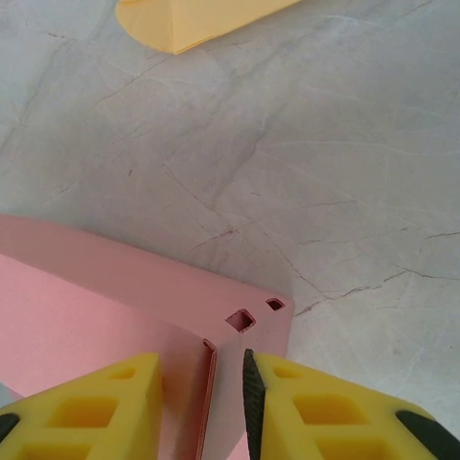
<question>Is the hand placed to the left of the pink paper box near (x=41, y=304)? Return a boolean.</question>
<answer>False</answer>
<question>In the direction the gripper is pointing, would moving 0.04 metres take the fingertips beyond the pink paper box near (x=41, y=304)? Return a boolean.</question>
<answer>True</answer>
